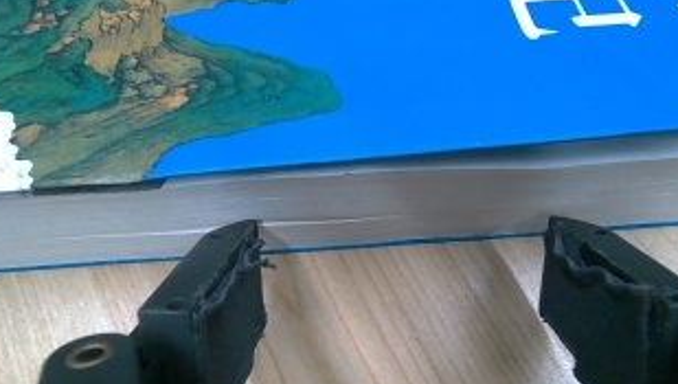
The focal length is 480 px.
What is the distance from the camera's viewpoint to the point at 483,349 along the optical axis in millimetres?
116

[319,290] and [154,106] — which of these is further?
[319,290]

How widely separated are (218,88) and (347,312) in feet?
0.211

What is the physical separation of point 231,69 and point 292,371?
7.2cm

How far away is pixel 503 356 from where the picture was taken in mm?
115

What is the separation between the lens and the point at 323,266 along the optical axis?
0.374 feet

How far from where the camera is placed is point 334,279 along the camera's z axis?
4.53 inches

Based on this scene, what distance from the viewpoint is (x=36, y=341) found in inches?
4.74

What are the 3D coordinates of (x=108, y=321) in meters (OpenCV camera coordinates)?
(-0.050, 0.028, 0.105)

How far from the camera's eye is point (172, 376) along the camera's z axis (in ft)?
0.209

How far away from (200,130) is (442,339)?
0.251 feet

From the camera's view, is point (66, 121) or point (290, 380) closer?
point (66, 121)

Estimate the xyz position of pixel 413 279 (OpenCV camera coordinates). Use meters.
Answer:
(0.018, 0.021, 0.113)

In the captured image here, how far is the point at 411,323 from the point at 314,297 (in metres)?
0.026

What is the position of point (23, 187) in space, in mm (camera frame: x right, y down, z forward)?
(-52, -1, 81)

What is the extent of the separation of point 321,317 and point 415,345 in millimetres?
25

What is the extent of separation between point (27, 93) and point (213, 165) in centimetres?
4.1

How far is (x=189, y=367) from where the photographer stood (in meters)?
0.063

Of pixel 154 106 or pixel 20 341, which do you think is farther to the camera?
pixel 20 341

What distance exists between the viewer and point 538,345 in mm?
114

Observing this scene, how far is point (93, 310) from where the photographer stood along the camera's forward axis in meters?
0.106
